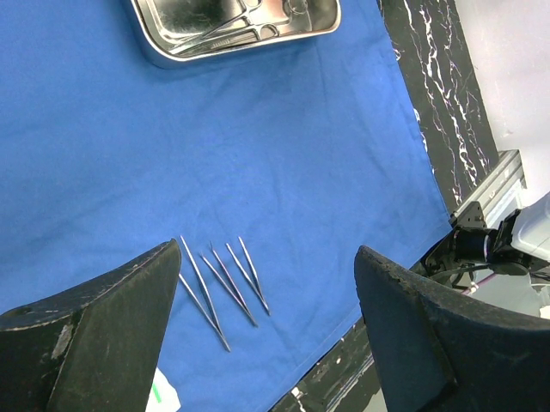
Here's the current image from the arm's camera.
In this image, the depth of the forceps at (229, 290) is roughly 35.8 cm.
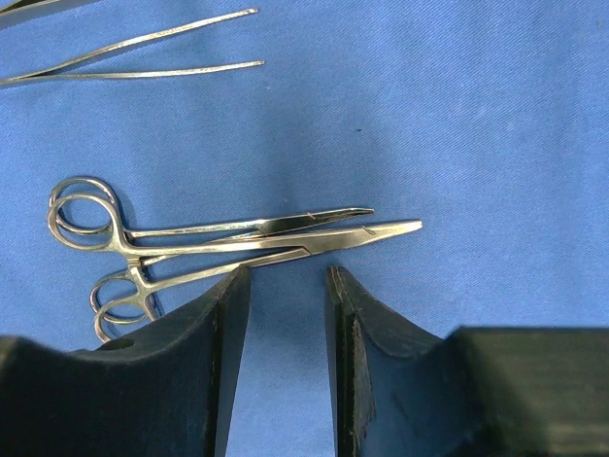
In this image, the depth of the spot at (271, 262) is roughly 14.7 cm.
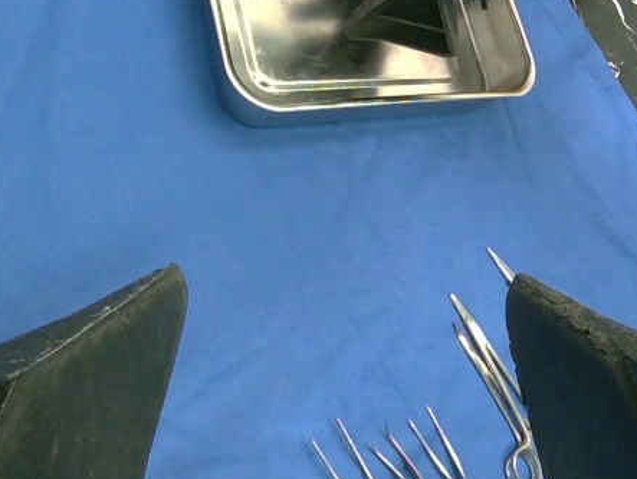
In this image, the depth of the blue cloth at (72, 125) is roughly 30.9 cm.
